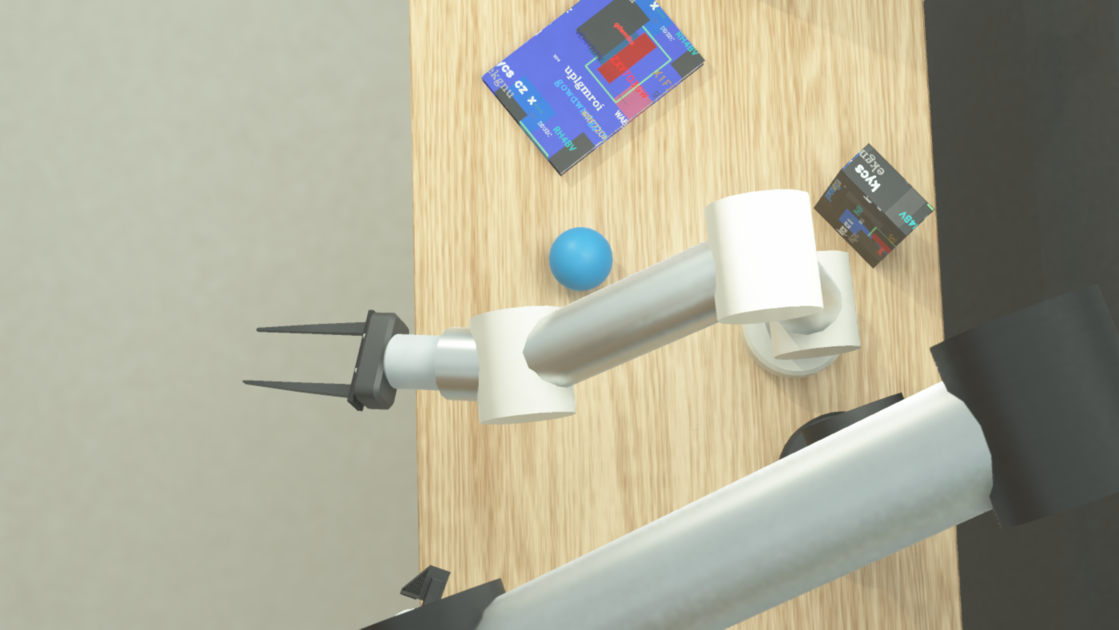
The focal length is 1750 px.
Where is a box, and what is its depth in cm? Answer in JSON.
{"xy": [872, 205], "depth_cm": 168.2}
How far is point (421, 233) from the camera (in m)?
1.85
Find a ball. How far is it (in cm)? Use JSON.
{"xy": [580, 259], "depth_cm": 177.8}
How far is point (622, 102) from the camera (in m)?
1.85
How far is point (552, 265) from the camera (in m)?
1.80
